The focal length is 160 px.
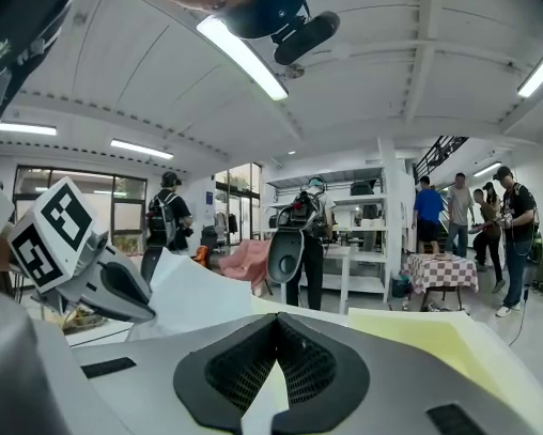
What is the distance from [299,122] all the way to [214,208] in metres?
4.137

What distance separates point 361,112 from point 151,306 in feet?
10.413

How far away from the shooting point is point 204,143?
324.5 cm

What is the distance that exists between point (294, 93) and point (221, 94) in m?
0.991

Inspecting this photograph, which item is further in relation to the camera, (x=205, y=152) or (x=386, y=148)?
(x=205, y=152)

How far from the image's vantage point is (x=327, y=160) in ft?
19.528

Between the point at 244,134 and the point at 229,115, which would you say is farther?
the point at 244,134

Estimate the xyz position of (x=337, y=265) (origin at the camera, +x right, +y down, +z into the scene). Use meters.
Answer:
(1.289, 0.925, 2.916)

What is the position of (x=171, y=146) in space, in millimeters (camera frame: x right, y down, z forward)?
(-2172, -1582, 3141)

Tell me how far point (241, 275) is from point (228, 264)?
36.9 cm

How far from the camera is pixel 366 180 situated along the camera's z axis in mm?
2412

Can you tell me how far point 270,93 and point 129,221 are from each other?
464.7cm

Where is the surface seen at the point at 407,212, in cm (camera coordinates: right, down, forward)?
(362.5, -23.3, 354.4)

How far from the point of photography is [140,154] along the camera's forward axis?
10.783 ft

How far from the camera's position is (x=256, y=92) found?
1.766 metres

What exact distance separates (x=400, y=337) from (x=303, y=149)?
3299 millimetres

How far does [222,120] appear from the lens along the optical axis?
2539mm

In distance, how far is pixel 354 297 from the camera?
1969 mm

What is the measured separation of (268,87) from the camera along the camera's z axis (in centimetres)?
150.1

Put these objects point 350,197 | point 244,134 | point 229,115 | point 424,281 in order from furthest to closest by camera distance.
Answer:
1. point 244,134
2. point 229,115
3. point 350,197
4. point 424,281

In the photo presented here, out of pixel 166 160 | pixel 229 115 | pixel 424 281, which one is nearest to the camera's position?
pixel 424 281

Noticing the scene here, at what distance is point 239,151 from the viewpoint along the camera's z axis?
12.236ft

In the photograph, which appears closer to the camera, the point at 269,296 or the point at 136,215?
the point at 269,296
